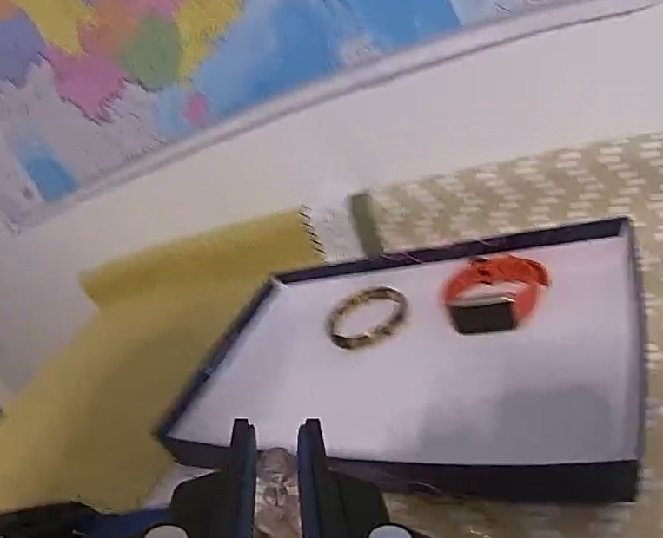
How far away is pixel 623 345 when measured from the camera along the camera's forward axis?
267 millimetres

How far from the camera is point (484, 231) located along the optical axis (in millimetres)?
447

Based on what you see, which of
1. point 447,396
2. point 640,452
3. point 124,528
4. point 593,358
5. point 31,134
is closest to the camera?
point 640,452

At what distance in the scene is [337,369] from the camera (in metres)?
0.368

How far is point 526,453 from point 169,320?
0.430 meters

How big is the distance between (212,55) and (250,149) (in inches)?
4.10

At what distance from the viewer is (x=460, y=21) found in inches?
14.85

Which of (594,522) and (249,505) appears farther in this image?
(594,522)

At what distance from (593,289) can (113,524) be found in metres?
0.317

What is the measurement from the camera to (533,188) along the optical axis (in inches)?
16.07

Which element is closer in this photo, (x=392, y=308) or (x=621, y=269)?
(x=621, y=269)

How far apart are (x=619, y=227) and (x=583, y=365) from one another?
0.338 feet

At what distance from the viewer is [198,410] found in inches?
14.61

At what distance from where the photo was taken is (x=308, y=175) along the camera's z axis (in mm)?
522

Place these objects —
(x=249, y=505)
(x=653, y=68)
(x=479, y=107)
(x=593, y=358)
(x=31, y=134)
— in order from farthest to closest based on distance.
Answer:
1. (x=31, y=134)
2. (x=479, y=107)
3. (x=653, y=68)
4. (x=593, y=358)
5. (x=249, y=505)

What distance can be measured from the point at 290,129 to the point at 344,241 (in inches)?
4.68

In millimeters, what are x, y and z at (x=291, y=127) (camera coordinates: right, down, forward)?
(-36, -135, 495)

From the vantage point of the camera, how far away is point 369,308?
1.343 ft

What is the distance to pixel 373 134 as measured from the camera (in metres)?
0.468

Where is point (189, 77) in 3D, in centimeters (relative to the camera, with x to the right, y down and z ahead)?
(-13.8, -19.4, 50.1)

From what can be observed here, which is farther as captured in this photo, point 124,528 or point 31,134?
point 31,134

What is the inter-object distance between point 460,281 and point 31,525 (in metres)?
0.312

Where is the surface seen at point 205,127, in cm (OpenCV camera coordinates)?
(-12.8, -14.8, 53.3)
